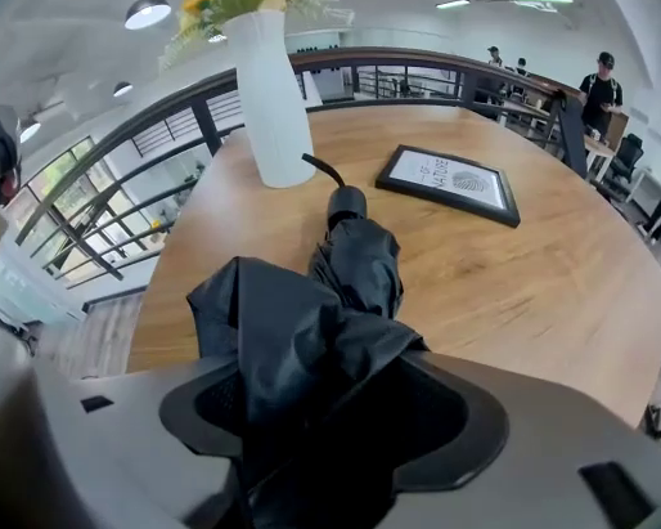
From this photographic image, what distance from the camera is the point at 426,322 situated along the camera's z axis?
0.493 ft

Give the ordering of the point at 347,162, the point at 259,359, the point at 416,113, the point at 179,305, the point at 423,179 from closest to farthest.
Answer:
the point at 259,359, the point at 179,305, the point at 423,179, the point at 347,162, the point at 416,113

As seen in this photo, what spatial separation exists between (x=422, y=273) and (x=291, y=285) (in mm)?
134

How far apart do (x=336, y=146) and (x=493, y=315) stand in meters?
0.41

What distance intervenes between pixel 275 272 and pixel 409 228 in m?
0.17

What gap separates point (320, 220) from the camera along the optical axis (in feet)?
0.78

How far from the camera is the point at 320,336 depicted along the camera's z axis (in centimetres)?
9.4

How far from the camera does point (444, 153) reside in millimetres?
306

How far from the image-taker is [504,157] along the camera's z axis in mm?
317

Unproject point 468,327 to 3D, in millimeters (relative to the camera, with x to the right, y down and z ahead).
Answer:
(116, 55, 141)

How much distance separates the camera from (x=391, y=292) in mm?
123

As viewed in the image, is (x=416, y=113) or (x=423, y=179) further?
(x=416, y=113)

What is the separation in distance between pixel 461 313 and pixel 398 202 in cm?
15.9

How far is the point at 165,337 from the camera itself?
0.522 feet

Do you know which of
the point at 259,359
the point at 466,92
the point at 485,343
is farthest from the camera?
the point at 466,92

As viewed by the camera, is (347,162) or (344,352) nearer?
(344,352)

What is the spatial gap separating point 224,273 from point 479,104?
1.43 metres

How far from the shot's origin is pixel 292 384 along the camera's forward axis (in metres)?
0.08

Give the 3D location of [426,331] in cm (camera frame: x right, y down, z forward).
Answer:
(7.7, 5.5, 14.6)

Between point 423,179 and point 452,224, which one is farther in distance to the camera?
point 423,179

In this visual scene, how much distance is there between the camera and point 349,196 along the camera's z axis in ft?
0.60

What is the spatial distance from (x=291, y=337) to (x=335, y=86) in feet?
22.38

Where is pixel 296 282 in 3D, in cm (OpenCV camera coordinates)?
(-1.8, 1.0, 10.1)
